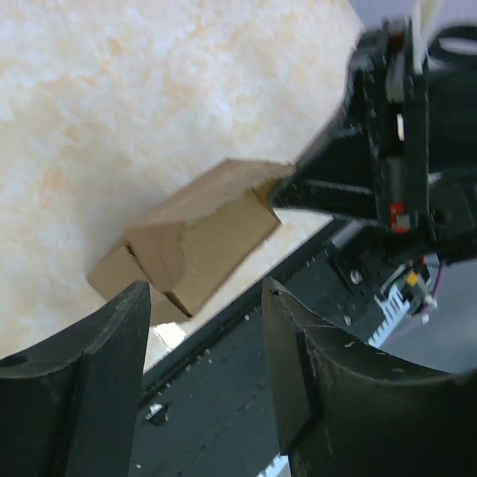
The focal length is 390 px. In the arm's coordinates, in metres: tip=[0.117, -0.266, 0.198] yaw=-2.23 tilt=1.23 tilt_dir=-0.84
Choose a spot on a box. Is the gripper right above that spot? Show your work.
Box: at (175, 262)
Where the gripper would land: (100, 328)
Error right in the picture ≈ 0.009 m
Error up in the picture ≈ 0.024 m
Picture right, in the arm's axes = (cos(yaw), sin(yaw)) = (cos(-2.23), sin(-2.23)) = (-0.612, -0.790)
Picture up, in the arm's axes = (-sin(yaw), cos(yaw)) = (0.790, -0.612)
Move = error right × picture right + error up × picture up = 0.009 × (-0.612, -0.790) + 0.024 × (0.790, -0.612) = (0.013, -0.022) m
Target = tip + move = (0.117, -0.266) + (0.013, -0.022) = (0.130, -0.288) m
Distance to move = √(0.013² + (-0.022)²) = 0.026 m
Lined up (within 0.02 m)? 0.026 ≥ 0.02, so no
